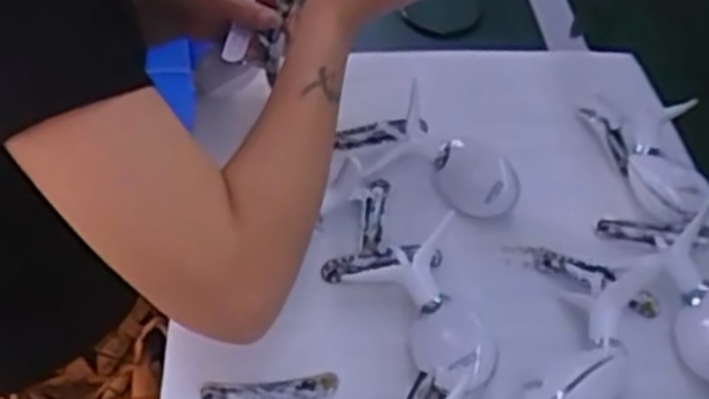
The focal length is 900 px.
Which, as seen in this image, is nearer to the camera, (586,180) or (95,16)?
(95,16)

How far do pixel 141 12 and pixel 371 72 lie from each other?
222mm

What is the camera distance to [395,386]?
57.0 cm

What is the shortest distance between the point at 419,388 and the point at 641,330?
0.186m

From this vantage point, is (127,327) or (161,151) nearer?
(161,151)

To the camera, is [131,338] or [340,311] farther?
[131,338]

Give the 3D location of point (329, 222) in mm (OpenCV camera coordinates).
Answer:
(-18, 16, 658)

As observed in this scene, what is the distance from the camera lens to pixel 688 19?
4.576 feet

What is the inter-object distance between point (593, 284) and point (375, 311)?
0.150 metres

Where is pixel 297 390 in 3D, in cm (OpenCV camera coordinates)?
(-3.5, 11.5, 55.6)

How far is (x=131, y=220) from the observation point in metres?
0.522

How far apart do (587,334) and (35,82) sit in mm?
373

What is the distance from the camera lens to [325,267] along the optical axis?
0.640m

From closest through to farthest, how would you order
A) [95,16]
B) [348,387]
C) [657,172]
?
[95,16]
[348,387]
[657,172]

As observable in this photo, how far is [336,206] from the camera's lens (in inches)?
25.96

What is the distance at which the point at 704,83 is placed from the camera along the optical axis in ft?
4.714

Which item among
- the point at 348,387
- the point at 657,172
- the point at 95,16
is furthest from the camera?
the point at 657,172

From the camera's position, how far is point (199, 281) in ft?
1.701

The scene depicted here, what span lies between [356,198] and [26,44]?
10.75 inches

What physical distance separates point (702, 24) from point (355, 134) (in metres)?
0.867

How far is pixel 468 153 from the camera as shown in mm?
708

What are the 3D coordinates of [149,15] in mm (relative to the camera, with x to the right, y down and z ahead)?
(-178, -160, 766)

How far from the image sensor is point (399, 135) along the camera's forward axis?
720mm
